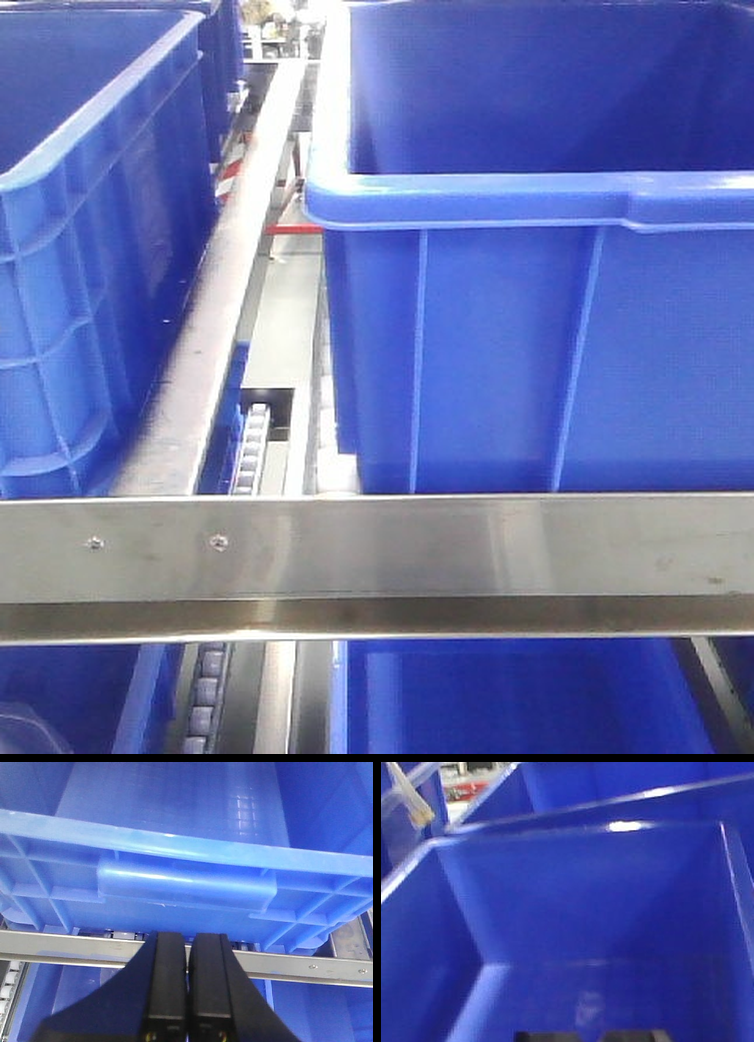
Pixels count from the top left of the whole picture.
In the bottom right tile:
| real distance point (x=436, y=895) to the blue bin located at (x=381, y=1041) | 8 in |
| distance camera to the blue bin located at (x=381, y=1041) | 22 in |
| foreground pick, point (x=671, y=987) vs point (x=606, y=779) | point (x=671, y=987) |
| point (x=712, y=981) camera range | 26 in |
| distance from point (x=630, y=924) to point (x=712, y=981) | 4 in |
